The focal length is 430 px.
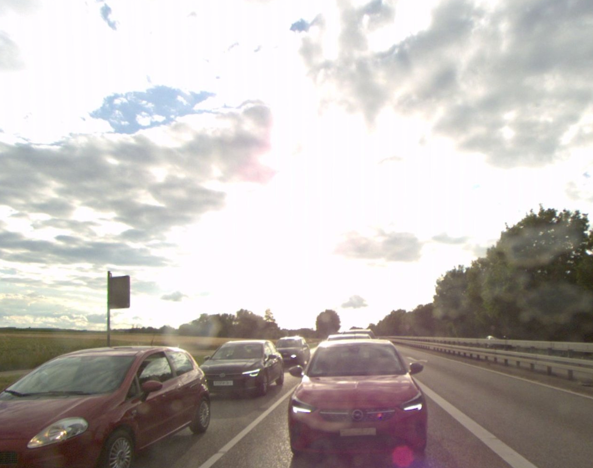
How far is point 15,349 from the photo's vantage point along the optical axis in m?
22.5

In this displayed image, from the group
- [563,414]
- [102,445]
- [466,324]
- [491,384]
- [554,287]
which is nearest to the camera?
[102,445]

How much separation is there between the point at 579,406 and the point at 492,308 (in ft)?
139

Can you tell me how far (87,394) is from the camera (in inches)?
233

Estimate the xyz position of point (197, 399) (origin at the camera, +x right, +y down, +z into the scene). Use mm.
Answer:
(-1565, 2612, 6643)

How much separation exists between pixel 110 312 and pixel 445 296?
2528 inches

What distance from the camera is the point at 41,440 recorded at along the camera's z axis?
3.95 metres

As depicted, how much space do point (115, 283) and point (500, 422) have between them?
11924mm

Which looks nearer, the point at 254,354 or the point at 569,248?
the point at 254,354

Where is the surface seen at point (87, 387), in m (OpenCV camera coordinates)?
(-2.80, 2.09, 5.87)

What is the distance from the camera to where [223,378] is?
10.3 m

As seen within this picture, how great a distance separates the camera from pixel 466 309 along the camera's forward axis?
6332cm

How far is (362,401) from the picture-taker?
468cm

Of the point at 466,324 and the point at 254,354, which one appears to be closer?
the point at 254,354

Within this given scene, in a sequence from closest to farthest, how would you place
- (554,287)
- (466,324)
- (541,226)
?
(554,287), (541,226), (466,324)

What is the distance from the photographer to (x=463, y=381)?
12.7m

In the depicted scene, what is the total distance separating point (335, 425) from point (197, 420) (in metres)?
3.15

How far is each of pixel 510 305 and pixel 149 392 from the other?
1724 inches

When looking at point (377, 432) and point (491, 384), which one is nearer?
point (377, 432)

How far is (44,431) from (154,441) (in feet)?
4.70

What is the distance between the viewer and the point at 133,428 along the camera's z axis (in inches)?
188

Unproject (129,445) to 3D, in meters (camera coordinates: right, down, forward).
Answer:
(-1.87, 2.35, 4.67)

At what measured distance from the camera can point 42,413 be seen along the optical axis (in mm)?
4424
